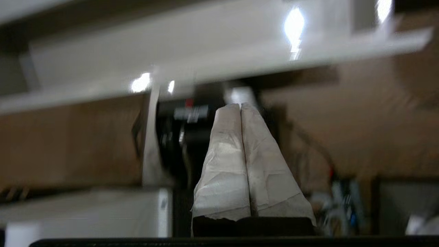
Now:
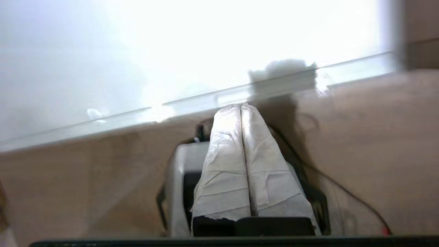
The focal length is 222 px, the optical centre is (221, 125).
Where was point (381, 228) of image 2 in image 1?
[327, 167]
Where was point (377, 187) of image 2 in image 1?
[325, 130]
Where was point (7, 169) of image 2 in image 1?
out of view
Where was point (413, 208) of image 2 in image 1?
[352, 147]
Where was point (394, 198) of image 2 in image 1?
[338, 139]
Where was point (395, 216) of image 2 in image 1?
[338, 156]
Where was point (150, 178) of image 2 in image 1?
[130, 129]
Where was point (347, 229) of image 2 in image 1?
[300, 170]
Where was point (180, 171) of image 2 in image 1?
[157, 104]
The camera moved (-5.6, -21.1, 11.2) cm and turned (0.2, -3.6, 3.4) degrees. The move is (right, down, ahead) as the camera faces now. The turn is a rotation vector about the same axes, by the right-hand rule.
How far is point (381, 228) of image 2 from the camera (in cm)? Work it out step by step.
Match in image 1: (327, 167)
Lens distortion: small
Corrected for the turn = (327, 167) rotated by (-0.2, 3.6, -3.4) degrees = (347, 162)
Shift in y = 162 - 228 = -66 px
Pixels from centre = 162 - 125 = 37 px
Depth = (focal length * move down - pixels from centre * move ahead) / shift = (222 * (-21.1) - 37 * 11.2) / (-66) = (-4684.2 - 414.4) / (-66) = -5098.6 / (-66) = 77.3 cm
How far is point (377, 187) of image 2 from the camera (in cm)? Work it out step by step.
Match in image 1: (325, 130)
Lens distortion: small
Corrected for the turn = (325, 130) rotated by (-0.2, 3.6, -3.4) degrees = (343, 124)
Shift in y = 124 - 187 = -63 px
Pixels from centre = 124 - 125 = -1 px
Depth = (focal length * move down - pixels from centre * move ahead) / shift = (222 * (-21.1) - (-1) * 11.2) / (-63) = (-4684.2 - (-11.2)) / (-63) = -4673 / (-63) = 74.2 cm
